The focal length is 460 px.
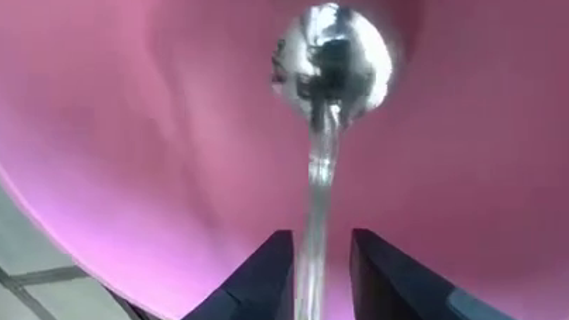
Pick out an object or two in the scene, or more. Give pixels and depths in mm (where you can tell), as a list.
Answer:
- small silver spoon (333,57): 123 mm
- bowl (106,83)

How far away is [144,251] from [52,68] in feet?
0.17

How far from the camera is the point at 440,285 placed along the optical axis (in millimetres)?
76

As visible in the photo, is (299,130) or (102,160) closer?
(102,160)

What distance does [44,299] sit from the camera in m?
2.03

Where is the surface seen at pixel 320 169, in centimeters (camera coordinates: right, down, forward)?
(0.9, 0.3, 12.0)

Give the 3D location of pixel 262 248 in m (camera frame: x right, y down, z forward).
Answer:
(-0.004, 0.018, 0.093)

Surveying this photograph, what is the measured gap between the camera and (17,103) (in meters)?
0.11

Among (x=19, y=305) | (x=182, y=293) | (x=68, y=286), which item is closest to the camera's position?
(x=182, y=293)

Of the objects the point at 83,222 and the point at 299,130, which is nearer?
the point at 83,222

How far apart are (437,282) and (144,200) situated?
0.280 feet

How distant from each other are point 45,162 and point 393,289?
0.09 m

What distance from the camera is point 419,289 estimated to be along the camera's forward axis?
0.242 feet

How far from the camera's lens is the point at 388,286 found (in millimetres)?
77

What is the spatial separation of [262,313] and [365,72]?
7.8cm

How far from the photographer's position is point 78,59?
12.0 cm

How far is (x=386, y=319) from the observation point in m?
0.08

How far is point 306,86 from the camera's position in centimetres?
12.6
